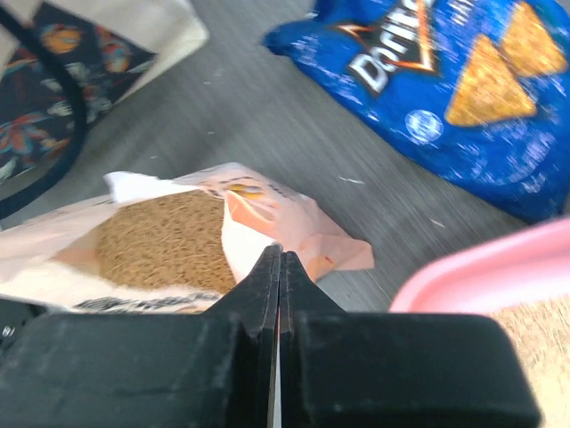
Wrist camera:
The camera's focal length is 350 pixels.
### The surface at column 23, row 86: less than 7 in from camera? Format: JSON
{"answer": false}

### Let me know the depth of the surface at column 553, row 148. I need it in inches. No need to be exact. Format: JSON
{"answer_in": 11}

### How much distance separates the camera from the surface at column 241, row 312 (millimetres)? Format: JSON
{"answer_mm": 81}

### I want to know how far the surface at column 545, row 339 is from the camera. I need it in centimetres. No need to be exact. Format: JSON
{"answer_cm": 30}

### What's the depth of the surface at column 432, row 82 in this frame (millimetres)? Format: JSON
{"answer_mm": 308}

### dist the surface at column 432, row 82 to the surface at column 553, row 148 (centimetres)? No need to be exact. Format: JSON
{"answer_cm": 11}

